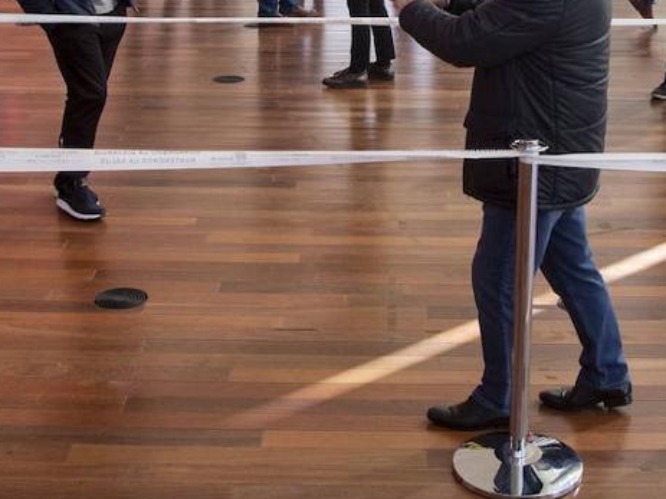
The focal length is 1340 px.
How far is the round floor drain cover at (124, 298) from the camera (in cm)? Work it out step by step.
Edges: (93, 299), (148, 297)
True size ≈ 19.9 cm
Apparent size = sqrt((148 - 93)^2 + (299 - 297)^2) = 55 px
Depth = focal length * true size / apparent size = 1340 * 19.9 / 55 = 484.8 cm
